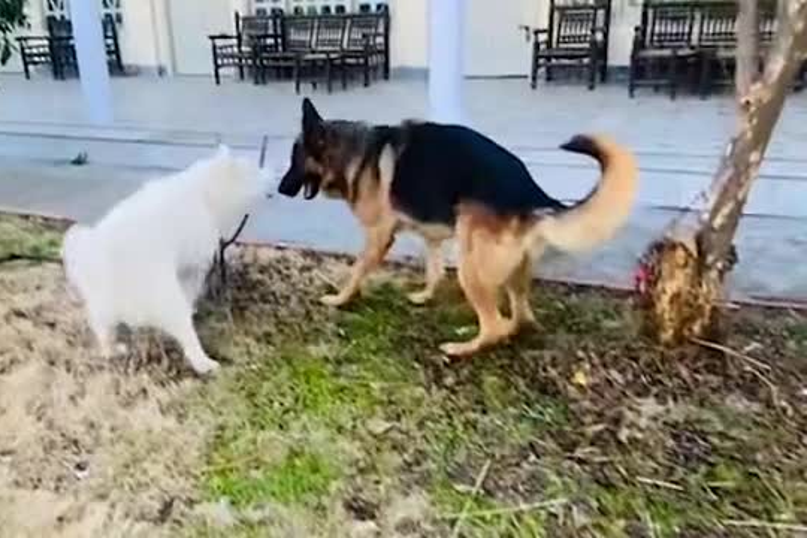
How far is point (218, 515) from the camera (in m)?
2.230
